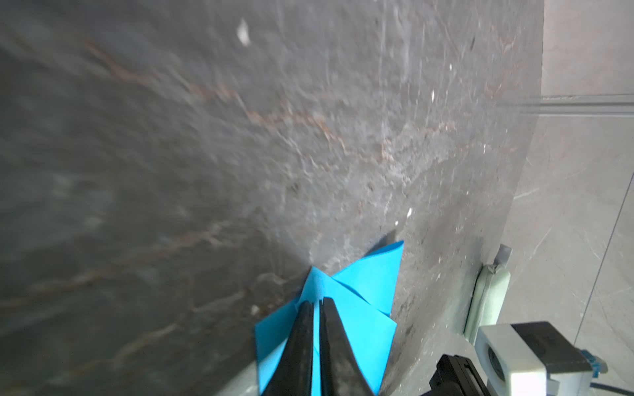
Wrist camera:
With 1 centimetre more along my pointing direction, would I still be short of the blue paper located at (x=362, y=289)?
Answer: Yes.
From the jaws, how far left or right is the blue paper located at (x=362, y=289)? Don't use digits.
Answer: Right three centimetres.
